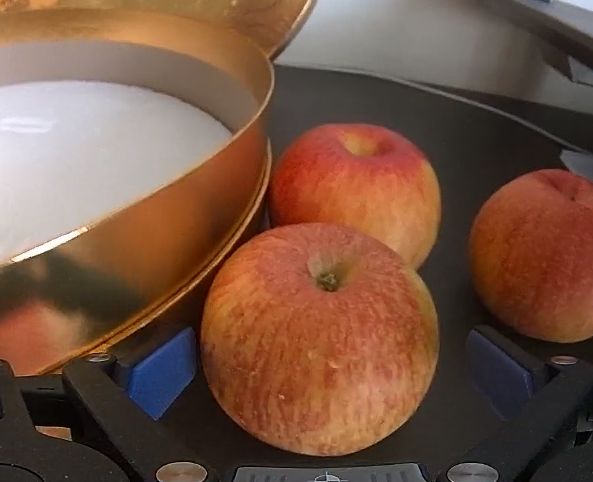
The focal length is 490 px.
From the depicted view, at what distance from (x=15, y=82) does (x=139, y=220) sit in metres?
0.342

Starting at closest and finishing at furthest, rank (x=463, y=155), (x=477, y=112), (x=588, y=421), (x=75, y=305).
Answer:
(x=588, y=421) → (x=75, y=305) → (x=463, y=155) → (x=477, y=112)

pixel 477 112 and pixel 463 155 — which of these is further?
pixel 477 112

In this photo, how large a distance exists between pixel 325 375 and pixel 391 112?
0.353 meters

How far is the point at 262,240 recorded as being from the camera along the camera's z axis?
155 mm

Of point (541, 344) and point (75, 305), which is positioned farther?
point (541, 344)

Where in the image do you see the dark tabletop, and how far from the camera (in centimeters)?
(461, 147), 39.1 centimeters

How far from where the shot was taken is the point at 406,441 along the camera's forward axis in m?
0.170

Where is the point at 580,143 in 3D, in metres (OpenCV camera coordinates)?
(0.293, -0.100, 0.443)

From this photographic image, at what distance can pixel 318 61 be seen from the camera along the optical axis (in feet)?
1.713

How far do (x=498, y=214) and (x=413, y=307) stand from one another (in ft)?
0.301

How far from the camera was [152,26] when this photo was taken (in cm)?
34.5

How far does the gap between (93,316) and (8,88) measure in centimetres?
33.8

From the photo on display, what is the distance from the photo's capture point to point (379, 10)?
484 mm

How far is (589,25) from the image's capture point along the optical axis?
286 mm

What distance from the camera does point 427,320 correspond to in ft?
0.483

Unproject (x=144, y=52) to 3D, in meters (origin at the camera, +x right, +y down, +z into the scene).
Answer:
(-0.122, -0.147, 0.356)

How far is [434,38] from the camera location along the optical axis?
0.498 meters
